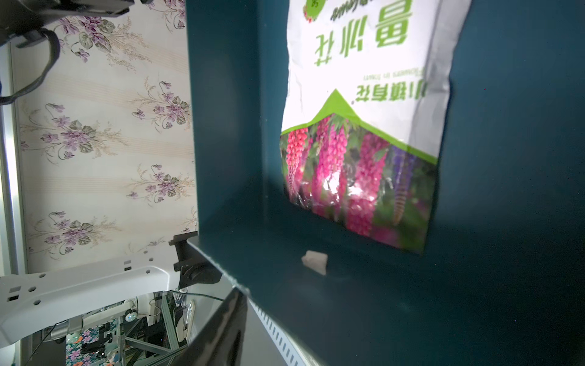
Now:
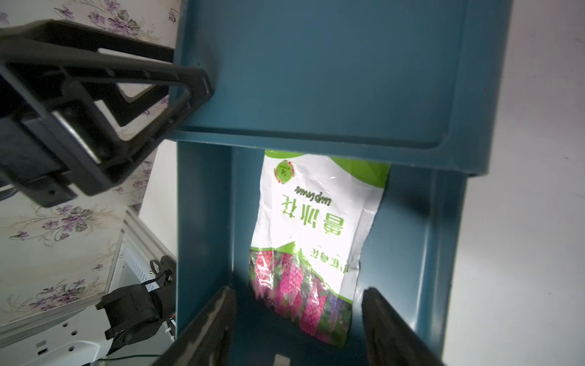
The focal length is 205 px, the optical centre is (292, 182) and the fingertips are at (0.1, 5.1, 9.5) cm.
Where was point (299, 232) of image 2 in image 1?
[339, 72]
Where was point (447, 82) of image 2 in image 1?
out of view
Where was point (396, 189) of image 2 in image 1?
out of view
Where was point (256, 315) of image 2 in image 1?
[289, 222]
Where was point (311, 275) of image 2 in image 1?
[359, 133]
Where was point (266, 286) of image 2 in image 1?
[301, 181]
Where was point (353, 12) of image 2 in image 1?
out of view
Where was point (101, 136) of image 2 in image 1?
out of view
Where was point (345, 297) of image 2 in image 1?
[422, 151]
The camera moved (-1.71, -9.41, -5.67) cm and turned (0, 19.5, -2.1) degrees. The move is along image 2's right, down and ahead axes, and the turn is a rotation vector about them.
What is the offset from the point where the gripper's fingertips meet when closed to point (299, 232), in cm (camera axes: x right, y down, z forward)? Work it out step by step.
In image 1: (339, 72)
Lens distortion: small
Without the rotation = (339, 72) rotated by (0, -19.5, 2.1) degrees = (272, 75)
Shift in y = 75 - 232 = -157 px
Pixels from centre = 75 - 182 = -107 px
Depth = (focal length * move down - pixels from centre * move ahead) / shift = (205 * (-9.41) - (-107) * (-5.67)) / (-157) = (-1929.05 - 606.69) / (-157) = -2535.74 / (-157) = 16.2 cm
Right of the camera: about 0.5 cm
Down from the camera: about 3.7 cm
From the fingertips = (right, down, depth) - fingertips = (0.5, 3.7, 16.2) - (0.1, 5.1, 9.5) = (0.4, -1.4, 6.7) cm
Between the fingers? no
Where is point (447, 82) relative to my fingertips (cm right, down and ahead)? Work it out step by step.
In image 1: out of view, so can't triangulate
Depth: about 8.1 cm
Right of the camera: about 6.1 cm
Down from the camera: about -3.6 cm
From the fingertips = (right, down, depth) - fingertips = (6.1, -3.6, 8.1) - (0.1, 5.1, 9.5) = (6.0, -8.7, -1.4) cm
Between the fingers? no
